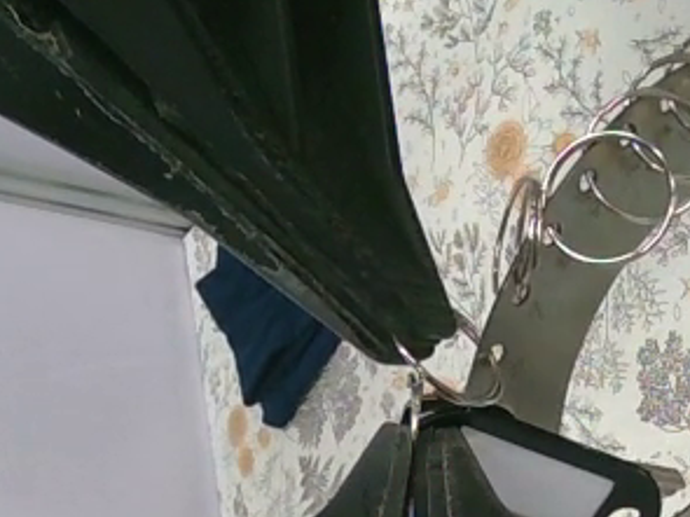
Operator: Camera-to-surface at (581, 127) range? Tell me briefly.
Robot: The surface at (581, 127) is at a depth of 56.5 cm.
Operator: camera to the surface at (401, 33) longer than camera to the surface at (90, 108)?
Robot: Yes
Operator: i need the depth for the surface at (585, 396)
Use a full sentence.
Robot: The image puts the surface at (585, 396) at a depth of 52.1 cm.
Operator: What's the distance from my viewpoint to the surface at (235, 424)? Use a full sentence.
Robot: Looking through the camera, the surface at (235, 424) is about 87.7 cm away.
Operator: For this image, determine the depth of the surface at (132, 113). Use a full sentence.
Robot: Measured from the camera, the surface at (132, 113) is 13.1 cm away.
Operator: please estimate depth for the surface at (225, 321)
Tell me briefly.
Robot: The depth of the surface at (225, 321) is 85.0 cm.
